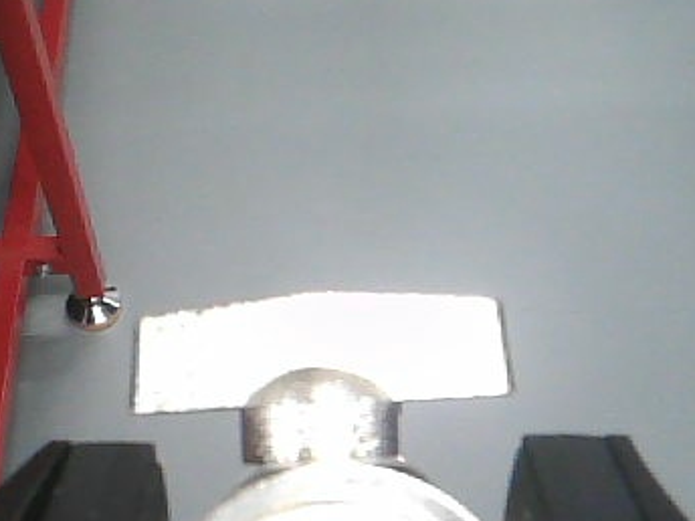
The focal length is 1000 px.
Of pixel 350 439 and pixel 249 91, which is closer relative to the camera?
pixel 350 439

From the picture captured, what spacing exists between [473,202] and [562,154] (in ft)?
0.614

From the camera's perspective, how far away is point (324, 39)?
177.0 cm

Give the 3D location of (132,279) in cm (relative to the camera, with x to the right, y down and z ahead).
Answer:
(-31.6, 2.8, 145.6)

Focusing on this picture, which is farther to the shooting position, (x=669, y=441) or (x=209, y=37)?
(x=209, y=37)

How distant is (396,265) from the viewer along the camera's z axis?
149.6 cm

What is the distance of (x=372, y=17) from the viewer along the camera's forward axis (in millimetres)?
1809

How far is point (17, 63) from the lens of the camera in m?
1.030

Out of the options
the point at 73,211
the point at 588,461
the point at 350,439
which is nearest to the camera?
the point at 588,461

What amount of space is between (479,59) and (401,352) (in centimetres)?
152.9

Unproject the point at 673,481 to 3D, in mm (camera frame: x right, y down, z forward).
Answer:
(416, 282, 1308)

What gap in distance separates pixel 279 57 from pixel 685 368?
841mm

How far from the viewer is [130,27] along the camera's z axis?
1.763 metres

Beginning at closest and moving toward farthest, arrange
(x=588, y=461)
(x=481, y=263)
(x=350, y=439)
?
(x=588, y=461) → (x=350, y=439) → (x=481, y=263)

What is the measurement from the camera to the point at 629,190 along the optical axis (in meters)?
1.605

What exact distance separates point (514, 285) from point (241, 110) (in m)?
0.543

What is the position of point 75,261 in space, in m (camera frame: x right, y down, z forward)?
(-0.353, 0.001, 1.287)

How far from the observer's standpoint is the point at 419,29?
179.7 cm

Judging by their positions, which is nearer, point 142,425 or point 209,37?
point 142,425

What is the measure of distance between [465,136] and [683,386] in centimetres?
52.7

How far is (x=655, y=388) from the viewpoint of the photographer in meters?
1.402

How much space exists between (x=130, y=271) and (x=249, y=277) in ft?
0.578

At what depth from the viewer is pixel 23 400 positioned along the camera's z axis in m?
1.339
